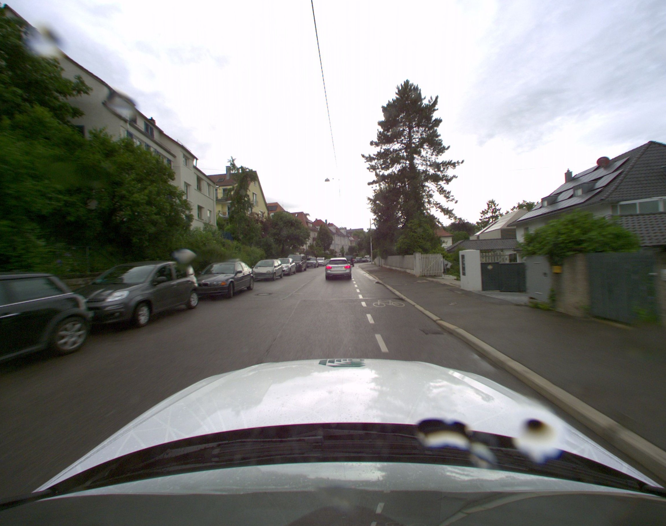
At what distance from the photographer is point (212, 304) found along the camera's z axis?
383 inches

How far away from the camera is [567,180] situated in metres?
29.1

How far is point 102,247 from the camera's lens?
13.1 m

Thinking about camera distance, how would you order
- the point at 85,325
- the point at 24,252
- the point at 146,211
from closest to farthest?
the point at 85,325 < the point at 24,252 < the point at 146,211

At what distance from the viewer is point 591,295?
536 centimetres

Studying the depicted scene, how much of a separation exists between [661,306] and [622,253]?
1035 millimetres

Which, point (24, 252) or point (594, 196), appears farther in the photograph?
point (594, 196)

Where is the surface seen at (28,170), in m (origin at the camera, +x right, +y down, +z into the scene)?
(-8.30, -2.49, 7.68)

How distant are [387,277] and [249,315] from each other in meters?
12.3

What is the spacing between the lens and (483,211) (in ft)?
245

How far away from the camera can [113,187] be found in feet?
38.5

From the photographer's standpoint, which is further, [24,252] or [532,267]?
[24,252]

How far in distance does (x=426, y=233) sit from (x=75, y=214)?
20.1 meters

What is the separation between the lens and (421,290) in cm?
1146

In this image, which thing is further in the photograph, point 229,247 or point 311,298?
point 229,247

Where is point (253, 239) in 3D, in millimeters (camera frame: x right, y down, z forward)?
(-9129, -2657, 32189)

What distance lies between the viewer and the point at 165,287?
7.56 meters

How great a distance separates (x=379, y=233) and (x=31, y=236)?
22.4 meters

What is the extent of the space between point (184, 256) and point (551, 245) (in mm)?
15400

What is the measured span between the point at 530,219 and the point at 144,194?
1307 inches

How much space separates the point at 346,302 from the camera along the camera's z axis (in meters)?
9.40

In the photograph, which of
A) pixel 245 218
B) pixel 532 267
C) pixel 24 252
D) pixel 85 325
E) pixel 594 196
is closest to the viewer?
pixel 85 325

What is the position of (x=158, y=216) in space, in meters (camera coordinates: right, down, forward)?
(-7.96, -2.11, 12.85)
